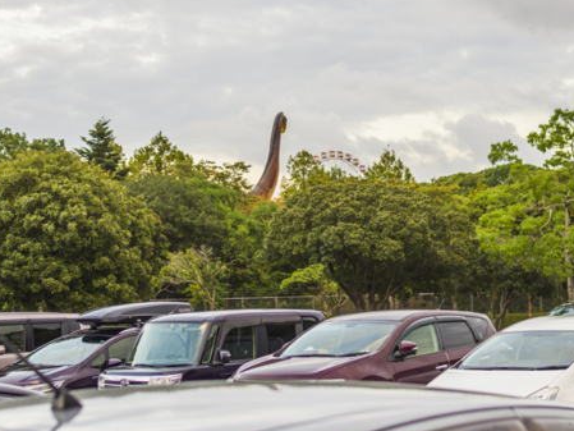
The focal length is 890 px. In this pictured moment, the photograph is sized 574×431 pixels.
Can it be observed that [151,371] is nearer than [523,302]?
Yes

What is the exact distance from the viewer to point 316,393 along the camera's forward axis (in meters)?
2.59

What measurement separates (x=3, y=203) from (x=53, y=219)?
2535 mm

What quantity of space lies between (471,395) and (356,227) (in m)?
38.1

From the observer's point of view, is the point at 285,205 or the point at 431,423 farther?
the point at 285,205

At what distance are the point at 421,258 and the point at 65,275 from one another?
56.4 feet

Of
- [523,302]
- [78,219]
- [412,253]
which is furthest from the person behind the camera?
[523,302]

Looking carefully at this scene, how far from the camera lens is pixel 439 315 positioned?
13.4 meters

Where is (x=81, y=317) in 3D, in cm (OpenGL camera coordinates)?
(-392, -194, -1701)

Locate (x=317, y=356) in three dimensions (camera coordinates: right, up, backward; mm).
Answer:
(418, -1924, -12316)

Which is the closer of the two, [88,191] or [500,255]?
[88,191]

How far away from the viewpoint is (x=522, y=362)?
10.8m

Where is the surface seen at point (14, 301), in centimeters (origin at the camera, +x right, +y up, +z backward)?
(-1065, -335, -3492)

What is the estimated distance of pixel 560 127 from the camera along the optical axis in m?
37.8

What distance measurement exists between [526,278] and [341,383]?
46.4m

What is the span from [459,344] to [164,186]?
41228 millimetres

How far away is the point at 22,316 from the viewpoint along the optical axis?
18.1m

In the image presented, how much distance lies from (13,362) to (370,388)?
51.1 ft

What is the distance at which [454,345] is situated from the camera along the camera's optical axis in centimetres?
1345

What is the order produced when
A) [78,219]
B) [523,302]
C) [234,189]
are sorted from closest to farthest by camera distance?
[78,219] < [523,302] < [234,189]

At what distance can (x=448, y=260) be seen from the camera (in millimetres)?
41807

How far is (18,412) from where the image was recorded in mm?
2291

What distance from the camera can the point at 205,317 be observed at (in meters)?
13.6
